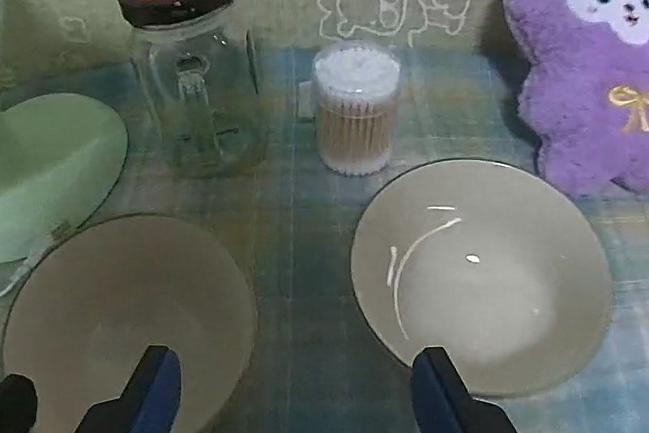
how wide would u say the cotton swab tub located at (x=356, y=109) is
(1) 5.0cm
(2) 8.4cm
(1)
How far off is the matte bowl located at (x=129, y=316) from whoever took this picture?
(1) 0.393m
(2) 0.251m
(2)
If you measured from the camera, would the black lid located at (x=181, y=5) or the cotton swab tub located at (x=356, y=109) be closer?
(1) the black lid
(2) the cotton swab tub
(1)
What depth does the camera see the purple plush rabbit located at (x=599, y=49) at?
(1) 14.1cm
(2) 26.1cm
(2)
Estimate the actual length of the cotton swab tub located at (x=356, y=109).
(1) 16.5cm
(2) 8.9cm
(2)
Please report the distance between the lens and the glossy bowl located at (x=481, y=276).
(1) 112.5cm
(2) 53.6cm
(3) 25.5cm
(3)
